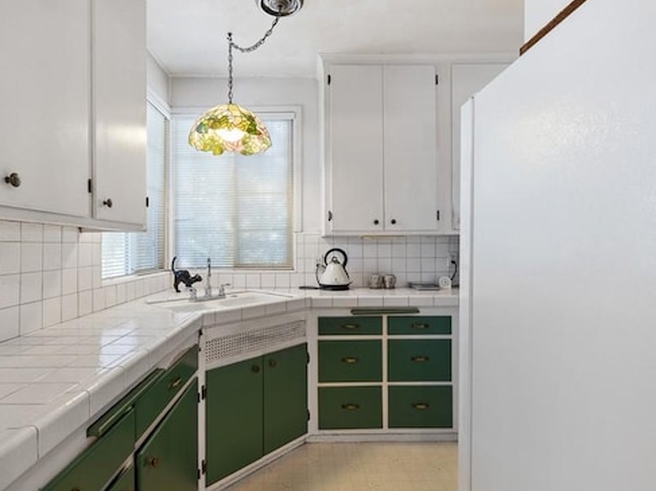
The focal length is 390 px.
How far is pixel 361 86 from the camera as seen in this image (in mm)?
2666

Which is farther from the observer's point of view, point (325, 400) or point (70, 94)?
point (325, 400)

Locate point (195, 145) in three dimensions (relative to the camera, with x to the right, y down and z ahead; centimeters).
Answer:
(-73, -54, 211)

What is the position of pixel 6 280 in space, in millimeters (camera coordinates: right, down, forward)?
(-1086, 118, 1240)

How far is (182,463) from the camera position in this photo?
1423 mm

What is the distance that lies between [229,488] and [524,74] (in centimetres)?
208

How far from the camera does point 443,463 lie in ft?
7.19

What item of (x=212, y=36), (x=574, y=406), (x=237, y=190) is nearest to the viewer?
(x=574, y=406)

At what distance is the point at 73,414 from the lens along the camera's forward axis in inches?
28.5

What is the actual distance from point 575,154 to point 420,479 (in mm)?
1963

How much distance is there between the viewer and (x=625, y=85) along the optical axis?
1.75ft

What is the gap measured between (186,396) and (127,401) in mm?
558

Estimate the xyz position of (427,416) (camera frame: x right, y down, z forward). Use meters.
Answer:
(0.61, 1.07, 2.42)

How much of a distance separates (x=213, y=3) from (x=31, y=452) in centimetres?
214

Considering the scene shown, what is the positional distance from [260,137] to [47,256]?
3.89 ft

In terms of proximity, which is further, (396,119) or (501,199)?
(396,119)

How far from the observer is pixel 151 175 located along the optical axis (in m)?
2.61

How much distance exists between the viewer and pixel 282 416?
2.16 m

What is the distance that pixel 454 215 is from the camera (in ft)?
8.90

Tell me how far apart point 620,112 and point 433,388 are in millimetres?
2183

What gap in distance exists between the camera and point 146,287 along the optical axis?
2350 mm

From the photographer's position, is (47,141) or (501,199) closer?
(501,199)

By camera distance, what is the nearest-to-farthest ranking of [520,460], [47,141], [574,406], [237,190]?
[574,406] < [520,460] < [47,141] < [237,190]
